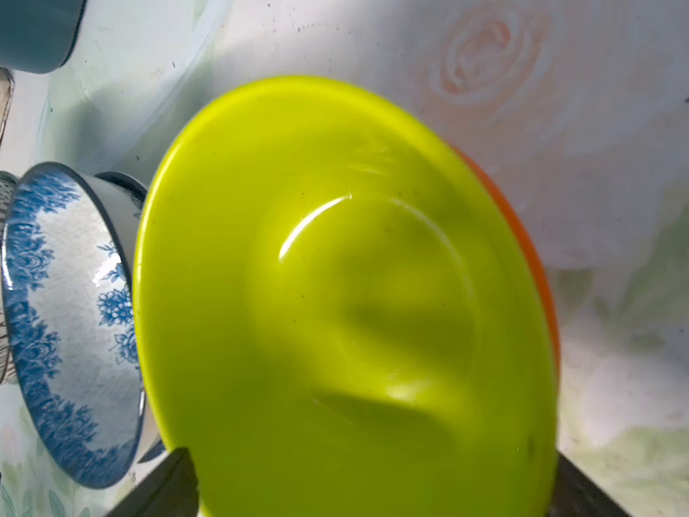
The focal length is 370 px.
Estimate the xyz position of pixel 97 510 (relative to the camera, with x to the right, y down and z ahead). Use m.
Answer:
(-0.197, 0.187, 0.307)

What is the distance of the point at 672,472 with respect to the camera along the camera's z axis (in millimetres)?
115

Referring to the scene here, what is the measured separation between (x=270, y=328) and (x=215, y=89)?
14.4 centimetres

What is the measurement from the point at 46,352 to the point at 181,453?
0.15 metres

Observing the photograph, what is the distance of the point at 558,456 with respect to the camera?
0.283ft

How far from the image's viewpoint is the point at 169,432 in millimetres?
105

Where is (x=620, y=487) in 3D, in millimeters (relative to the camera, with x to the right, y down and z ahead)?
(90, 69, 122)

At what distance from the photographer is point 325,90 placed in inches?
2.81

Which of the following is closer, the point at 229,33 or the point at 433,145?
the point at 433,145

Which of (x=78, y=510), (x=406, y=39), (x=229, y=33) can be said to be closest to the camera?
(x=406, y=39)

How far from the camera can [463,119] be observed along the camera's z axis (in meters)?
0.14

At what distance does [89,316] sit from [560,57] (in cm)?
23.9

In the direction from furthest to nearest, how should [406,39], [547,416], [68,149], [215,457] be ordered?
1. [68,149]
2. [406,39]
3. [215,457]
4. [547,416]

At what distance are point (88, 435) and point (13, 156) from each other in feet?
1.05

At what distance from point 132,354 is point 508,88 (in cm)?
21.6

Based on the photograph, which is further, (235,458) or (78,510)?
(78,510)

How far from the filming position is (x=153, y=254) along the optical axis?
0.10 metres

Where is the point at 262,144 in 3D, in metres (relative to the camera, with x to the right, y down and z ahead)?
(-0.021, -0.028, 0.097)

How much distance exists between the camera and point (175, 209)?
101 millimetres

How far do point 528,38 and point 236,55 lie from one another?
14.4 centimetres

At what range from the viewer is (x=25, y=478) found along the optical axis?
38.1cm

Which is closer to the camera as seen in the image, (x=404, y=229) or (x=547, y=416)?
(x=547, y=416)

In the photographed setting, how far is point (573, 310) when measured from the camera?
0.12 meters
